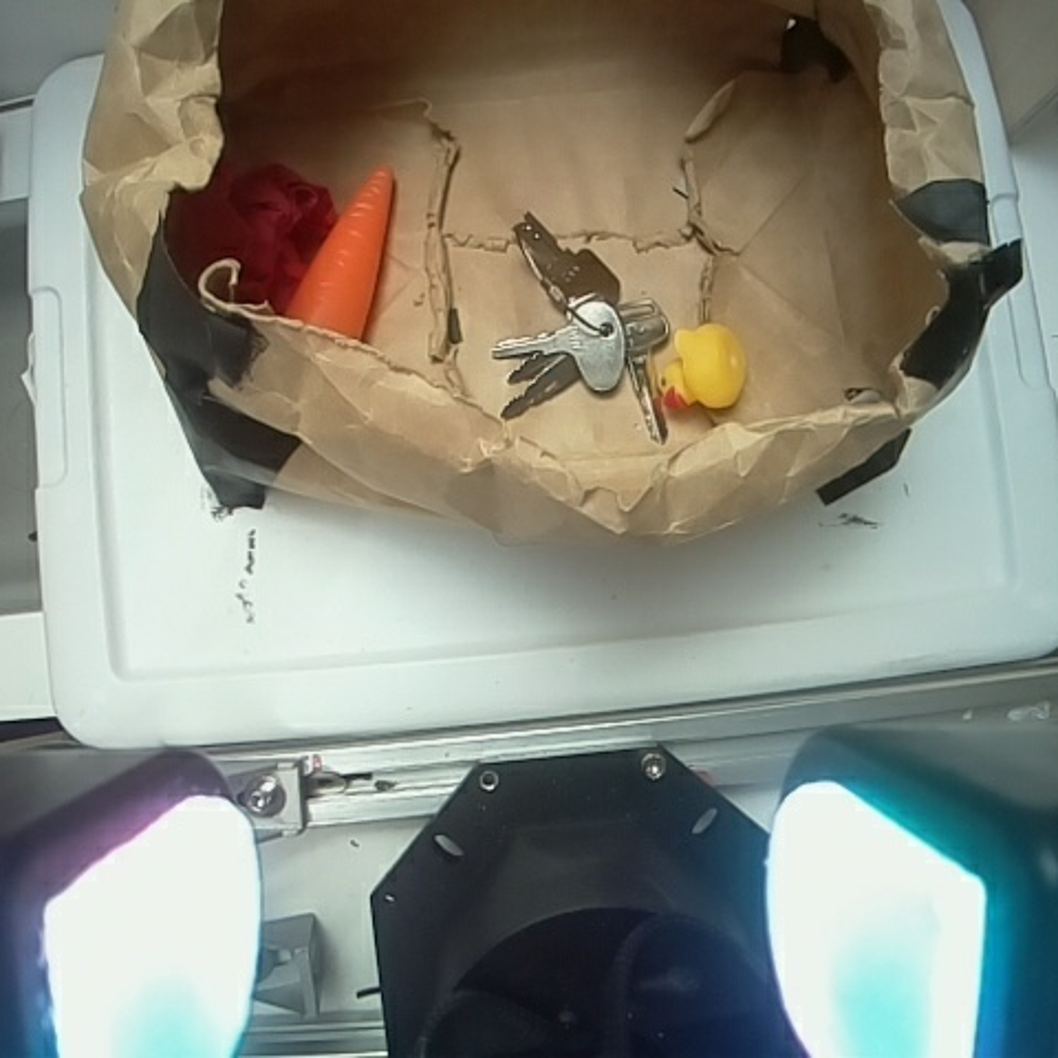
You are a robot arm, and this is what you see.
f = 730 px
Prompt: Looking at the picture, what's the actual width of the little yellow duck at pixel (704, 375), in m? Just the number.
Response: 0.029

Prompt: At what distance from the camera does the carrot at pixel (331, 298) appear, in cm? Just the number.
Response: 26.3

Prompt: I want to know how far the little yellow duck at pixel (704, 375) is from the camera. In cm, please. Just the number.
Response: 26.3

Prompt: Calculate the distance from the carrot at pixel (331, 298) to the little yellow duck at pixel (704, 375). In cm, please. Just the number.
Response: 13.8

